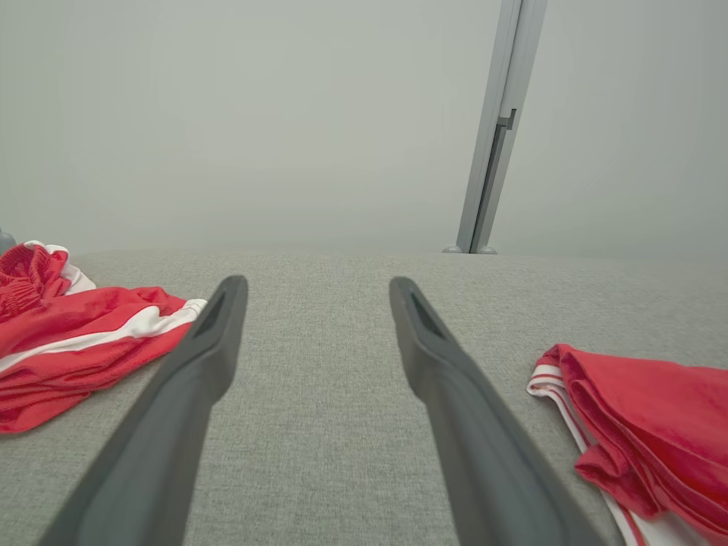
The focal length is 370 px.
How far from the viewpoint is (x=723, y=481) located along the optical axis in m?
0.17

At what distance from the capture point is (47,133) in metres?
0.63

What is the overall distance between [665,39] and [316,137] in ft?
1.92

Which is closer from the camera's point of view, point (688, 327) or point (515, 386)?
point (515, 386)

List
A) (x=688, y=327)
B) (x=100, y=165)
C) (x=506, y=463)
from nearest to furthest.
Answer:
1. (x=506, y=463)
2. (x=688, y=327)
3. (x=100, y=165)

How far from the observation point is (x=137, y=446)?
5.8cm

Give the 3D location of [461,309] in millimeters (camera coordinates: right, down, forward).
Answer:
(87, 33, 342)

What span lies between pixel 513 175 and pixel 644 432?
1.942 feet

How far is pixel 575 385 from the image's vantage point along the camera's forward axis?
9.20 inches

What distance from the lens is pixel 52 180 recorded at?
26.57 inches

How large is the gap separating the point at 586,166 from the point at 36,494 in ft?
2.76

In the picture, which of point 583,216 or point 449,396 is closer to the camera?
point 449,396

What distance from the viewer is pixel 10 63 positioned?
0.57 m

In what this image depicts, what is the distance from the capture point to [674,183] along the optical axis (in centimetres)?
72.0

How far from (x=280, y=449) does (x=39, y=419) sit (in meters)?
0.15

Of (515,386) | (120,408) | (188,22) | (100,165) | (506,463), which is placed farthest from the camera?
(100,165)

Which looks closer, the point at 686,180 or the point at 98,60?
the point at 98,60

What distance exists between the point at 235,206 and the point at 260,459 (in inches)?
23.49

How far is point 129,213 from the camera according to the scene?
0.71m

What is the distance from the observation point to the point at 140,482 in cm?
5.4

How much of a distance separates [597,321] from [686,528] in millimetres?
178

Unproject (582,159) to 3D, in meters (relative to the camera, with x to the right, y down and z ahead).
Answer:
(0.394, -0.206, 0.694)

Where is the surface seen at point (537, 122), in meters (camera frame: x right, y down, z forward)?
(0.301, -0.263, 0.660)
